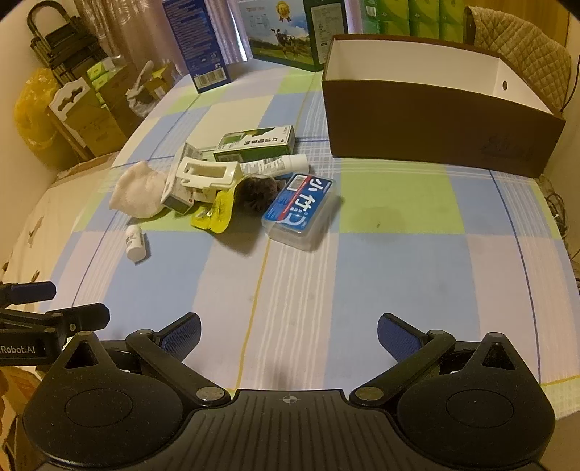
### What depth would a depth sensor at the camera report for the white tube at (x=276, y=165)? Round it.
0.33 m

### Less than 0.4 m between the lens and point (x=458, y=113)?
yes

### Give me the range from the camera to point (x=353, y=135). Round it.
0.32 m

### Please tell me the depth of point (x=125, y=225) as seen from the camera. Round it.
0.36 m

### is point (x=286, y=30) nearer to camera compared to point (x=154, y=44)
yes

